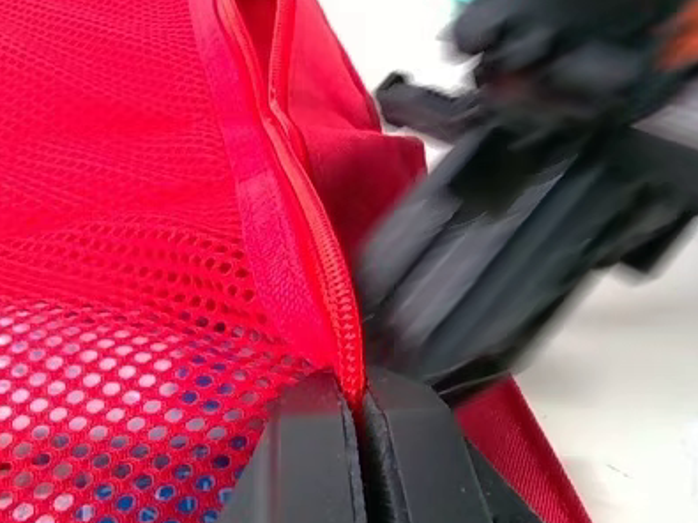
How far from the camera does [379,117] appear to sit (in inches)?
7.19

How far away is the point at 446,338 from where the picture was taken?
0.373 feet

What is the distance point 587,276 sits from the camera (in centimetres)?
12.3

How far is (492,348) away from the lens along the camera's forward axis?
11.7 centimetres

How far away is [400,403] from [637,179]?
0.211ft

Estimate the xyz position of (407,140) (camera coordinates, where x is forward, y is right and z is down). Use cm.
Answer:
(16.6, 1.3, -2.8)

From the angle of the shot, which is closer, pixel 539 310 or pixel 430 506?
pixel 430 506

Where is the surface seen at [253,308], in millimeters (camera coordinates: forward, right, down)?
(118, -16, 8)

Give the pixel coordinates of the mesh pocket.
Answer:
(69, 251)

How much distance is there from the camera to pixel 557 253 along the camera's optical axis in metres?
0.117

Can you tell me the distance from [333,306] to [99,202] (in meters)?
0.068

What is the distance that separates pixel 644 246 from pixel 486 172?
39 millimetres

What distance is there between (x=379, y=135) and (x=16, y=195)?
8.3cm

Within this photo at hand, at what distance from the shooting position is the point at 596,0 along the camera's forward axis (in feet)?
0.368

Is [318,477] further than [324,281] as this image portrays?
No

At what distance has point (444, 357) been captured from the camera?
11.3 centimetres

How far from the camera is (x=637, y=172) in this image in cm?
11.7
